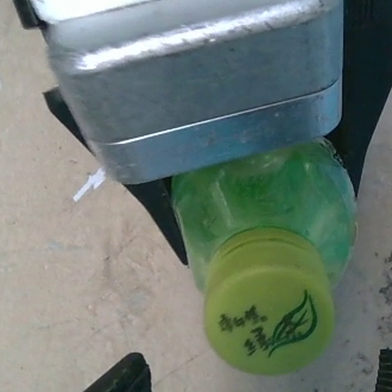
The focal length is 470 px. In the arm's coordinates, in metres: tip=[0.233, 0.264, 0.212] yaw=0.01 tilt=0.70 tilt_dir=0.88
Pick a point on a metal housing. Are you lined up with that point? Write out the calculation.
Metal housing: at (198, 65)
Where the gripper would land if lowered straight down: (248, 366)
Offset right in the picture ≈ -0.024 m
Offset up in the picture ≈ 0.051 m
Picture right, in the arm's axes = (cos(yaw), sin(yaw)) = (cos(0.01), sin(0.01)) = (1.000, 0.010)
Picture up, in the arm's axes = (-sin(yaw), cos(yaw)) = (-0.010, 1.000)
Move = offset right * picture right + offset up * picture up = -0.024 * (1.000, 0.010) + 0.051 * (-0.010, 1.000) = (-0.025, 0.051) m
Goal = tip + move = (0.233, 0.264) + (-0.025, 0.051) = (0.208, 0.315) m
Length of the move = sqrt((-0.025)^2 + 0.051^2) = 0.057 m
Lined up (within 0.02 m)? 0.057 >= 0.02, so no
